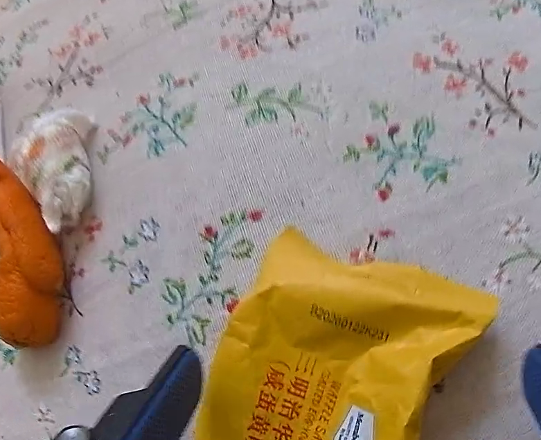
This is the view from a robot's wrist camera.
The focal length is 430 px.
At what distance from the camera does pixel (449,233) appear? Approximately 13.7 centimetres.
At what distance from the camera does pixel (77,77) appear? Approximately 21.1 centimetres.
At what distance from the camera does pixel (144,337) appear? Approximately 15.0 centimetres.
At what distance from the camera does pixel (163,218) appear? Approximately 16.7 centimetres.
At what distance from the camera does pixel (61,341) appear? Approximately 15.9 centimetres.
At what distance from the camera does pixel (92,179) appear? Approximately 18.4 centimetres.
